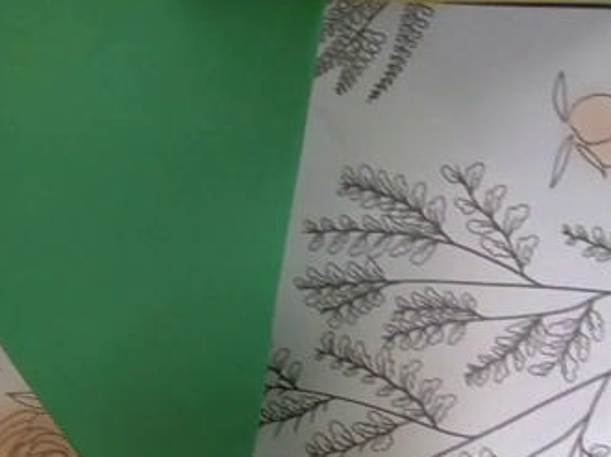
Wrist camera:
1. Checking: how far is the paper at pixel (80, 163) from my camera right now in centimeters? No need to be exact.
12 cm.
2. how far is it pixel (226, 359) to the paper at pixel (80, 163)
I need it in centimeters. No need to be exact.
4 cm.
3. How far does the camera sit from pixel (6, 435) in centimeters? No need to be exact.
13 cm.
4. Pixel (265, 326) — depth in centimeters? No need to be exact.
12 cm.
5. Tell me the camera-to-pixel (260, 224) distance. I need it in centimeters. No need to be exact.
12 cm.
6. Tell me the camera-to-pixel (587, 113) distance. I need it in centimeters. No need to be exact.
13 cm.
